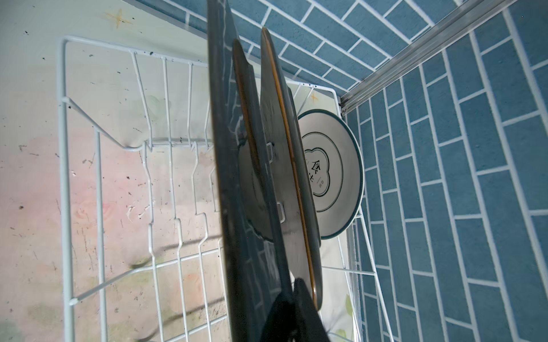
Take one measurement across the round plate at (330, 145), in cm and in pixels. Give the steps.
Real size ≈ 14.7 cm
Edges: (324, 110), (346, 227)
Apparent size = sqrt((346 - 324)^2 + (227 - 110)^2) = 119 px
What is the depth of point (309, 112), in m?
0.283
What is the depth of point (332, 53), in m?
0.427
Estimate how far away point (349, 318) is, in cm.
39.2
